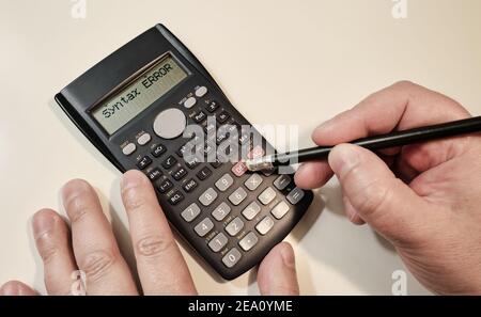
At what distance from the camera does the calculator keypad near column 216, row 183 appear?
44.2 cm.

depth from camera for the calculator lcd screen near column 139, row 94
45.6 cm.

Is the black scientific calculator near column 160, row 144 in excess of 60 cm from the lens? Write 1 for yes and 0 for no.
0

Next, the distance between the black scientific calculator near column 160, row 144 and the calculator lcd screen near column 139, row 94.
3.6 cm.

